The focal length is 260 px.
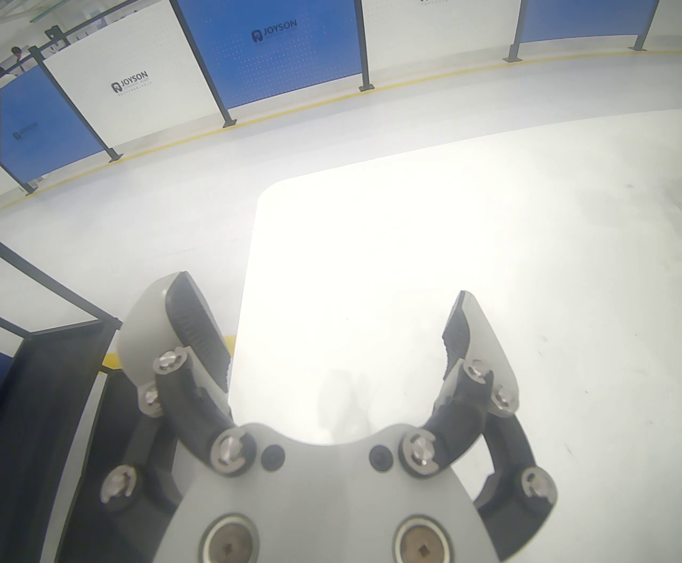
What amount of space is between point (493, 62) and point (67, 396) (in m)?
3.812

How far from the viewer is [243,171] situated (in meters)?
2.065

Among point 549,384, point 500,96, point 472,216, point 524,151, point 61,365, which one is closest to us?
point 549,384

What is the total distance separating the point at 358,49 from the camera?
7.429 feet

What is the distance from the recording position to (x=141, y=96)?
243.8 cm

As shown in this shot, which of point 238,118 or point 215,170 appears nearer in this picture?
point 215,170

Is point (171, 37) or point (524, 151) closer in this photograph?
point (524, 151)

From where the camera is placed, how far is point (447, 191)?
0.373 metres

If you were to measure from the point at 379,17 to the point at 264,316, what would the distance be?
9.893 ft

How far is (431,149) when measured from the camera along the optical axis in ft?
1.466

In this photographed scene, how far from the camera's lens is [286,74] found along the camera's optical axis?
2397 mm

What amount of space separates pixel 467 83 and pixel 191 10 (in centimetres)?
245.9

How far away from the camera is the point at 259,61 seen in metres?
2.292

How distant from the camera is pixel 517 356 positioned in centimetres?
22.1

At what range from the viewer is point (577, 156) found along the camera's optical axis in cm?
36.2

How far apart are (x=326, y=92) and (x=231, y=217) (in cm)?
184.0

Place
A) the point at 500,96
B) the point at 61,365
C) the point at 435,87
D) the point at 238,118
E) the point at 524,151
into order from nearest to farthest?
the point at 524,151
the point at 61,365
the point at 500,96
the point at 435,87
the point at 238,118

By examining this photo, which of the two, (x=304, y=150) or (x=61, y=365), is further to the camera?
(x=304, y=150)

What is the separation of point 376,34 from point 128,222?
273.4 centimetres

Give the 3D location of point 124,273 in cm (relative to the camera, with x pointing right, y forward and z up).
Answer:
(-136.2, 162.8, 4.9)

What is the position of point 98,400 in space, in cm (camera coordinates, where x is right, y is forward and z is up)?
(-105.1, 107.8, -53.6)

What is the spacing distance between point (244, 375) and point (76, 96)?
12.683 feet

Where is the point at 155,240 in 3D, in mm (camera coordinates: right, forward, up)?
(-1244, 1767, 287)
